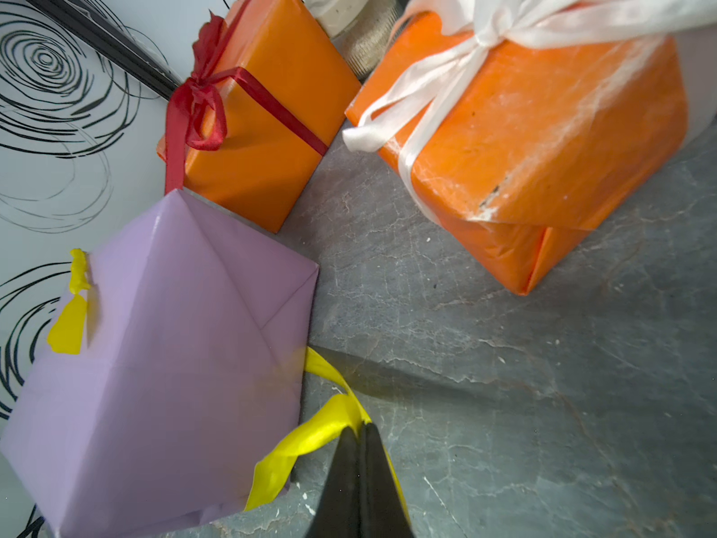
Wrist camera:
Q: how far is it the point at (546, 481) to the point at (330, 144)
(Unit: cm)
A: 31.4 cm
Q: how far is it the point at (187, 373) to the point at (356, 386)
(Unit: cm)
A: 10.8 cm
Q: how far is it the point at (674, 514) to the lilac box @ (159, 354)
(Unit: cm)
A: 23.6 cm
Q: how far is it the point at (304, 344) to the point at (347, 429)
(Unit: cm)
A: 16.2 cm
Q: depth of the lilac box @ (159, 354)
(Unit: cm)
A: 16.3 cm
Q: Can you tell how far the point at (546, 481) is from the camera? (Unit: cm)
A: 13.8 cm
